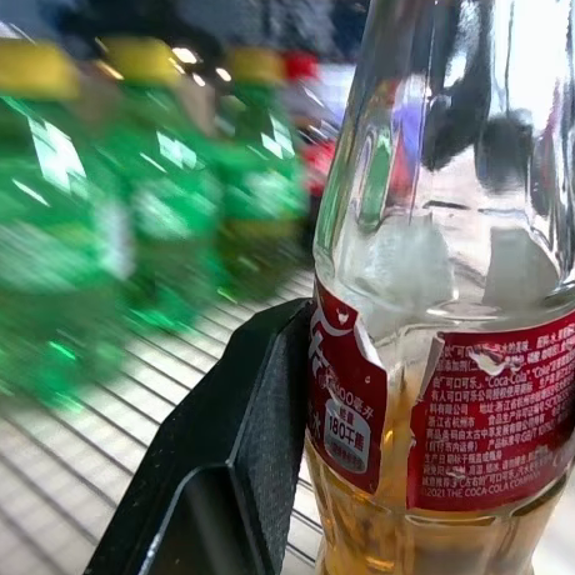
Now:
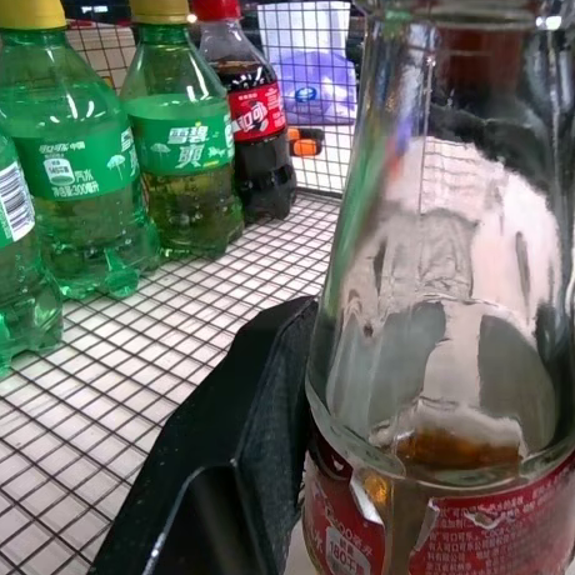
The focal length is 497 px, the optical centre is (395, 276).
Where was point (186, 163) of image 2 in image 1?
[256, 206]
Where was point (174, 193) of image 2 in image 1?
[241, 234]
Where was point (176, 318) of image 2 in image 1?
hidden
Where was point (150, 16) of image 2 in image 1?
[244, 70]
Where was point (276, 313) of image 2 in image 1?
on the gripper
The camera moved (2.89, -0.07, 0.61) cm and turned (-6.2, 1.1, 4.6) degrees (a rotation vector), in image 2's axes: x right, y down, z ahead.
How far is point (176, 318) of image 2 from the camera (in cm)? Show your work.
Same point in image 1: hidden, so can't triangulate
Estimated depth ≈ 27.8 cm
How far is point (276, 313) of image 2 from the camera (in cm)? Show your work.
Same point in image 1: it moves with the camera, so can't triangulate
Estimated depth ≈ 8.1 cm
